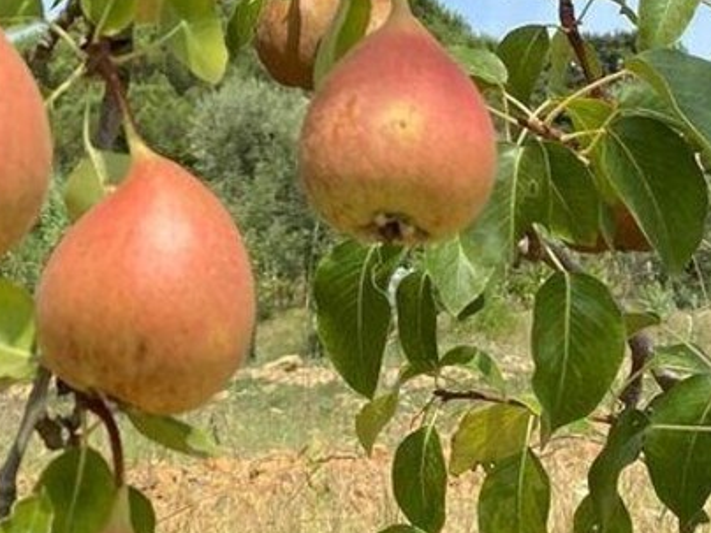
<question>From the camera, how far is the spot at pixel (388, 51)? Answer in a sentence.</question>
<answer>The spot at pixel (388, 51) has a depth from the camera of 66.3 cm.</answer>
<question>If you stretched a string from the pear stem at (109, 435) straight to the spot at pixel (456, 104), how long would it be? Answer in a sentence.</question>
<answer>The estimated distance from the spot at pixel (456, 104) to the pear stem at (109, 435) is 14.1 cm.</answer>
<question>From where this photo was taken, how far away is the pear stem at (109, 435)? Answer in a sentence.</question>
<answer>From the viewpoint of this photo, the pear stem at (109, 435) is 61.8 cm away.</answer>
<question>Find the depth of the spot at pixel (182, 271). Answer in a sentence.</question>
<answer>The camera is separated from the spot at pixel (182, 271) by 57.0 cm.</answer>
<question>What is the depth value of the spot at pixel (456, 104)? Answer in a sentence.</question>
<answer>The z-distance from the camera to the spot at pixel (456, 104) is 65.5 cm.</answer>
